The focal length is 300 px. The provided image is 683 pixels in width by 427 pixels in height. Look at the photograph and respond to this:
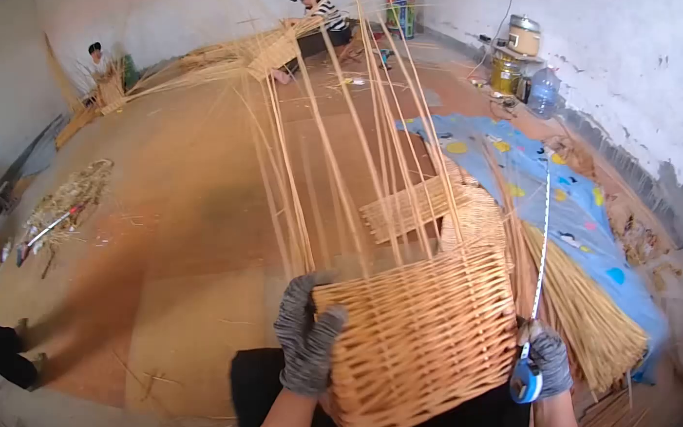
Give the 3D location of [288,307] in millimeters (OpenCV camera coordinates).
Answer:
(-54, 96, 293)

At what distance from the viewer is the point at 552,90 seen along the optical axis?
1553 millimetres

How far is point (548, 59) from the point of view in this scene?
4.937ft

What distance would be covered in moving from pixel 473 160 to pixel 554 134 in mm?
797

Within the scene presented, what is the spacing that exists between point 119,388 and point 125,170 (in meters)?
1.480

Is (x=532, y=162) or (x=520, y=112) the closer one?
(x=532, y=162)

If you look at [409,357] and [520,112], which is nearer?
[409,357]

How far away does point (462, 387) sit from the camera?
297 millimetres

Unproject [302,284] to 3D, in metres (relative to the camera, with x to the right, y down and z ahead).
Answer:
(-0.040, 0.073, 0.304)

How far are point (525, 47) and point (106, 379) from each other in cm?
292.1

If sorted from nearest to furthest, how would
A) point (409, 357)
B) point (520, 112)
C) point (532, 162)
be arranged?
point (409, 357) → point (532, 162) → point (520, 112)

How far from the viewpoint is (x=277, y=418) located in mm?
268

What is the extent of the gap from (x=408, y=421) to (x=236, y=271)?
950 millimetres

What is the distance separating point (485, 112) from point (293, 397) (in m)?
2.067

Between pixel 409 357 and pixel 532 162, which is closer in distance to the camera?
pixel 409 357

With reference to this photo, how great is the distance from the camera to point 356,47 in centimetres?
223.5

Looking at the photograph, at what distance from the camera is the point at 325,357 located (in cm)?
26.7

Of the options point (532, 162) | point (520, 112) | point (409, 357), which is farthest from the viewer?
point (520, 112)

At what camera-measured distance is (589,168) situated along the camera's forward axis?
1.243 m

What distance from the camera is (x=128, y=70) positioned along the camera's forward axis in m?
2.387

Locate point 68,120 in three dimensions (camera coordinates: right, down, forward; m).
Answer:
(-3.422, -1.207, 2.466)

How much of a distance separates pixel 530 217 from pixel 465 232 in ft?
1.002

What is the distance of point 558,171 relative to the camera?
122.1 centimetres
